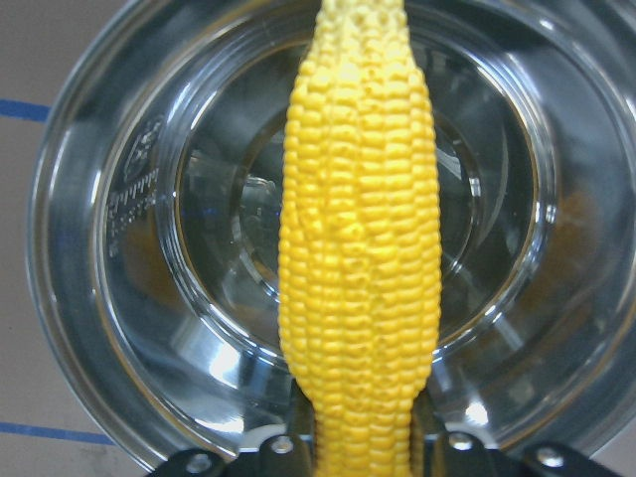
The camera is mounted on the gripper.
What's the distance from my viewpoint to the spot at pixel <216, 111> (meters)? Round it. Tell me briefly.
From the lens, the spot at pixel <216, 111> is about 0.22 meters away.

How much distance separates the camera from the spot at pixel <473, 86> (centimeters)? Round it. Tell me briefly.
The distance from the camera to the spot at pixel <473, 86> is 21 centimeters.

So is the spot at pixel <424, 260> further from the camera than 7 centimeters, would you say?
yes

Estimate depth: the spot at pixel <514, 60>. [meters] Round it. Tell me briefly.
The spot at pixel <514, 60> lies at roughly 0.18 meters from the camera.

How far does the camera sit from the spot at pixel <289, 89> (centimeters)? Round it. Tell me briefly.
The spot at pixel <289, 89> lies at roughly 22 centimeters from the camera.

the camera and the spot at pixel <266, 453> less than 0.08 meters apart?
no

